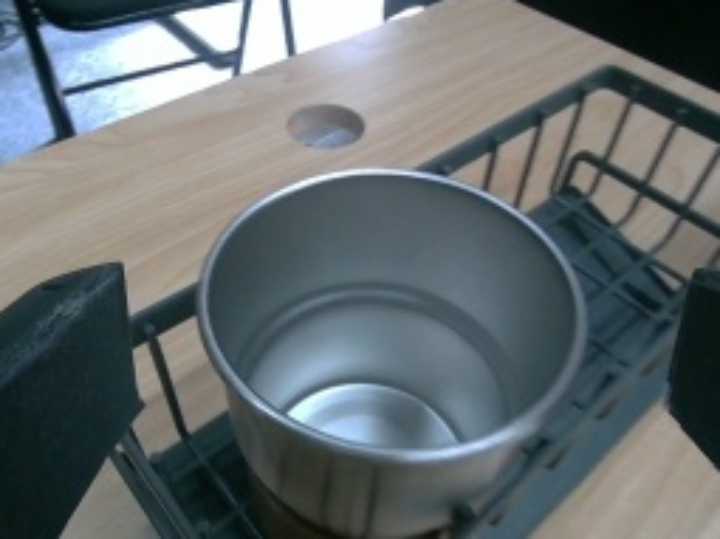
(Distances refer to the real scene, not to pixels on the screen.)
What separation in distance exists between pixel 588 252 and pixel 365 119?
0.601 feet

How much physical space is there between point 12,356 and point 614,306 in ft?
0.814

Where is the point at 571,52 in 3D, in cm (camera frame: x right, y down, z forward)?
(16.3, -16.7, 47.6)

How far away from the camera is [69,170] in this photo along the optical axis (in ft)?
1.142

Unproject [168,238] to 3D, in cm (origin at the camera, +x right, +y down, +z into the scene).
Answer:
(-10.0, -1.6, 31.6)

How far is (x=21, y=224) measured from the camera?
316mm

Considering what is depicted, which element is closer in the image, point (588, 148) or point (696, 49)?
point (588, 148)

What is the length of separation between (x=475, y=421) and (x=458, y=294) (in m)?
0.038

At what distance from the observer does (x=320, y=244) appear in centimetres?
16.0

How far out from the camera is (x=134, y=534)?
213mm

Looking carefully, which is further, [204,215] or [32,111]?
[32,111]

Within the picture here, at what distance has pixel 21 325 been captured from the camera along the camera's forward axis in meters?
0.073

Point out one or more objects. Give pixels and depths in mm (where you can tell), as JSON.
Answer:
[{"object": "steel cup", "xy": [388, 362], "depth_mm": 190}, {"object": "wire basket", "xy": [650, 204]}]

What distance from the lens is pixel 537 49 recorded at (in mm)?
476

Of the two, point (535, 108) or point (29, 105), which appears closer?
point (535, 108)

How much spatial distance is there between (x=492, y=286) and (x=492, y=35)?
389 millimetres

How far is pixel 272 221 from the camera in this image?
0.146 m

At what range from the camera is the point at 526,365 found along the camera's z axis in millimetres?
150
